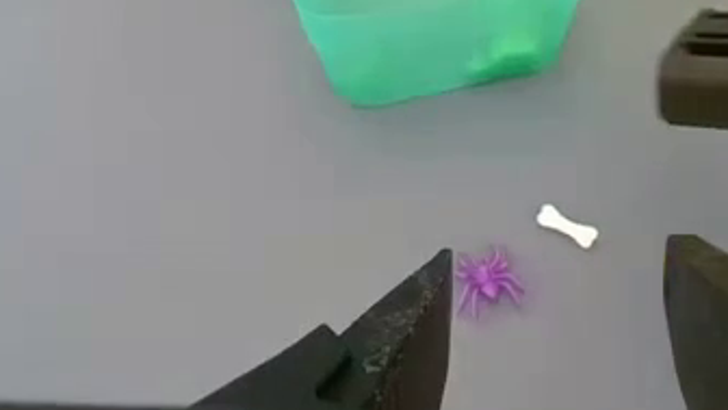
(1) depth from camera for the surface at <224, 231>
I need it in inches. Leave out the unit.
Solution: 12.1
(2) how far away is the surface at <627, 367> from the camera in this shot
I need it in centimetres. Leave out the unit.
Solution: 25.6
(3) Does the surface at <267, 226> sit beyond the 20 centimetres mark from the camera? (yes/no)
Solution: yes
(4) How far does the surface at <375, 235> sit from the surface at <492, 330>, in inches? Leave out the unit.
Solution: 2.5
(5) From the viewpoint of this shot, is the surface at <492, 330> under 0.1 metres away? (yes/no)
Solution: no
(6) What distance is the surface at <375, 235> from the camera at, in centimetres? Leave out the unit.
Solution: 29.7
